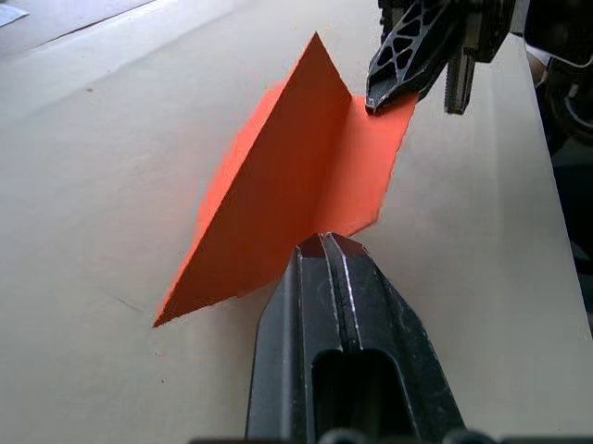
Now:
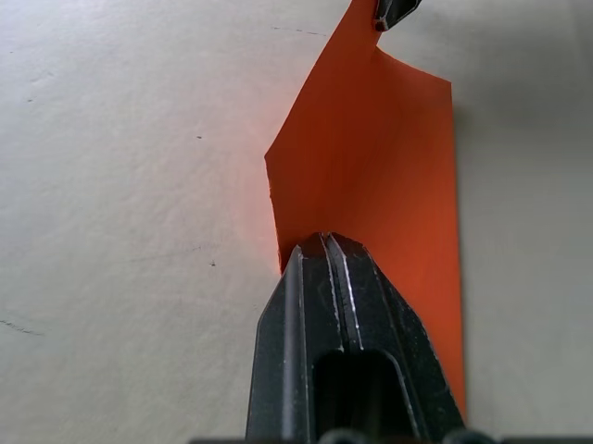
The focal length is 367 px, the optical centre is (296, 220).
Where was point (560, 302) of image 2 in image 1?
[446, 343]
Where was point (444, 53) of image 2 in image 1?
[404, 176]
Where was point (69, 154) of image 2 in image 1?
[161, 207]
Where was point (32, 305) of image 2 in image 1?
[137, 293]
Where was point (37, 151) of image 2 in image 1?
[142, 202]
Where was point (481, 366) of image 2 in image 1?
hidden
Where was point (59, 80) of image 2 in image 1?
[156, 158]
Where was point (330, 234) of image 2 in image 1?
on the gripper
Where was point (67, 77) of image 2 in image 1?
[161, 156]
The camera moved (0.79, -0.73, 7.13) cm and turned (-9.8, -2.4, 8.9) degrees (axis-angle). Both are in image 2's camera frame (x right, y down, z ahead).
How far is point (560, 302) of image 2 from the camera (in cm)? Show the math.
Same point in image 1: (446, 343)
Lens distortion: small
With the camera's turn undone = (446, 343) rotated by (9.8, 2.4, -8.9) degrees = (471, 253)
Disparity in x = 471 - 560 = -89 px
Pixels from centre = 471 - 296 = 175 px
Depth = (focal length · move right - pixels from centre · move ahead) / disparity = (367 · 0.79 - 175 · 7.13) / (-89) = (289.93 - 1247.75) / (-89) = -957.82 / (-89) = 10.8 cm
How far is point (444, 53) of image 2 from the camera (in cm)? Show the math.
Same point in image 1: (404, 176)
Lens distortion: small
With the camera's turn undone = (404, 176) rotated by (9.8, 2.4, -8.9) degrees = (412, 91)
Disparity in y = 91 - 53 = 38 px
Pixels from centre = 91 - 220 = -129 px
Depth = (focal length · move down - pixels from centre · move ahead) / disparity = (367 · (-0.73) - (-129) · 7.13) / 38 = (-267.91 - (-919.77)) / 38 = 651.86 / 38 = 17.2 cm
